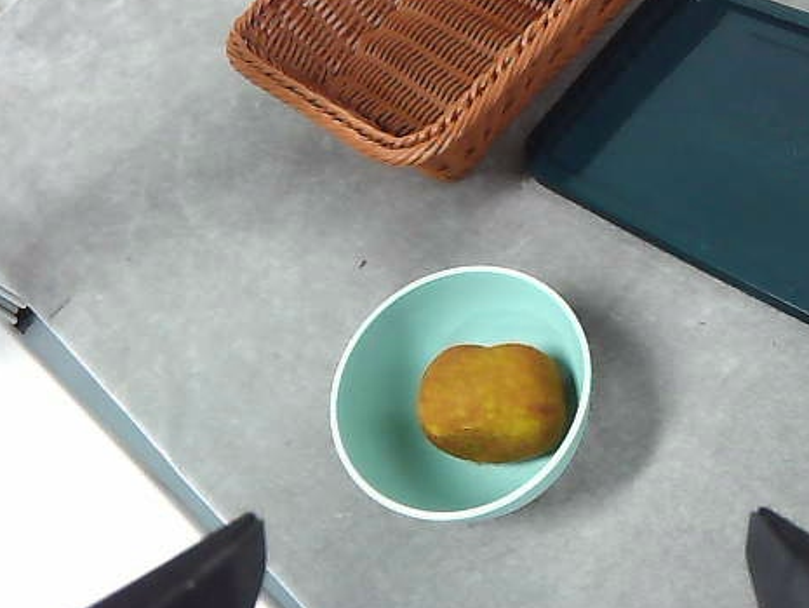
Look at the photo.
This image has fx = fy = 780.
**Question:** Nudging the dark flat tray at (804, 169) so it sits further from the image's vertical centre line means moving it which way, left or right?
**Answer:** right

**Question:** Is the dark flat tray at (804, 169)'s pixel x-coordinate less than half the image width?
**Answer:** no

